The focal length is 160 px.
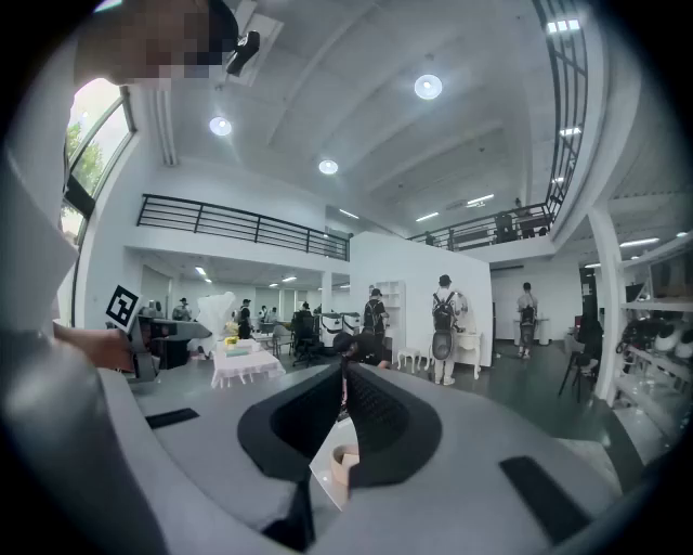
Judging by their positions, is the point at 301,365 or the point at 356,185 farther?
the point at 356,185

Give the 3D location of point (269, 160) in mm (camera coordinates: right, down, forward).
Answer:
(-2382, -3628, 4056)

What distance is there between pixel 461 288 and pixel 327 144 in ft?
17.83

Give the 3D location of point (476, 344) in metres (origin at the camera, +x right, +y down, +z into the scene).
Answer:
(2.271, 1.124, 2.314)

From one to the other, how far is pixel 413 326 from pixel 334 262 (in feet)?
9.52

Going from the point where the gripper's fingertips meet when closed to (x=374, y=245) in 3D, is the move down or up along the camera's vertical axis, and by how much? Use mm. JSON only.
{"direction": "up", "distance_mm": 1071}

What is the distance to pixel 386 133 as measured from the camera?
379.7 centimetres

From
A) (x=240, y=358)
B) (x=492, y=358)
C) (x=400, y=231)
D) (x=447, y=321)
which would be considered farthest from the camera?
(x=400, y=231)

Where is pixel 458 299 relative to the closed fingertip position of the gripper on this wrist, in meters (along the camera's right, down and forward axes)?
(1.830, 0.270, 2.264)

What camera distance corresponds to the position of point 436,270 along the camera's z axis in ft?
11.19

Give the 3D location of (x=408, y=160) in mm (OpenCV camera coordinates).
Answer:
(2138, -4143, 4758)

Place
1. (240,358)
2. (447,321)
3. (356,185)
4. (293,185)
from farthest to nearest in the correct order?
(356,185), (293,185), (447,321), (240,358)

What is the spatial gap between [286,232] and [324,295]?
210.7 cm

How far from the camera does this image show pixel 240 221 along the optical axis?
360.6 cm

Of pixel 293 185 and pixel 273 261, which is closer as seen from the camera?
pixel 273 261

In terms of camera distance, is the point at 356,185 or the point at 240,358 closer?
the point at 240,358

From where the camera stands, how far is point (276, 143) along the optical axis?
390.0 cm

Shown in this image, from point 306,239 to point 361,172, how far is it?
10.894 ft

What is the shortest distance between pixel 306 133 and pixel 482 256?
6.17 m

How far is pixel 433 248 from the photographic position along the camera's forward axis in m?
3.51

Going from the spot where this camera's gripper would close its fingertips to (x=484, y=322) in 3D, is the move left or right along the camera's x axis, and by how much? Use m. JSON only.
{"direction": "right", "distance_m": 2.683}

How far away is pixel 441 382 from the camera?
89.75 inches

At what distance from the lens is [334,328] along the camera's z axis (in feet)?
13.29

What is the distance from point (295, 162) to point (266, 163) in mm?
969

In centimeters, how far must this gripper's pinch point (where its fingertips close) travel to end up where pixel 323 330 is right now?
405.5

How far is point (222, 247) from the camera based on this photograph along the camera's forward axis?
3167 mm

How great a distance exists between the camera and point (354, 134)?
3.89 metres
